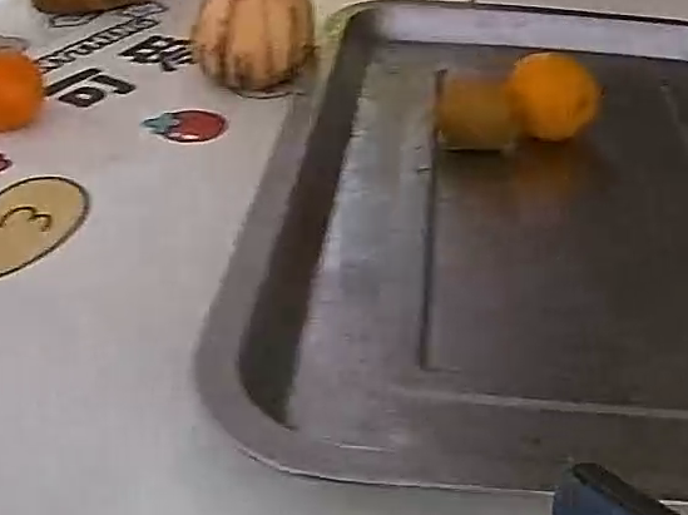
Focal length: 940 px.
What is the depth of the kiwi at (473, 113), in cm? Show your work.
True span ≈ 3.0 cm
Edge pixels: (435, 113), (518, 113)
Span in pixels = 518 - 435 = 83 px
Depth = focal length * true span / span in pixels = 940 * 3.0 / 83 = 34.0 cm
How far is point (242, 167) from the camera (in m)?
0.332
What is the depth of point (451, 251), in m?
0.284
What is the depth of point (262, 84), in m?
0.375
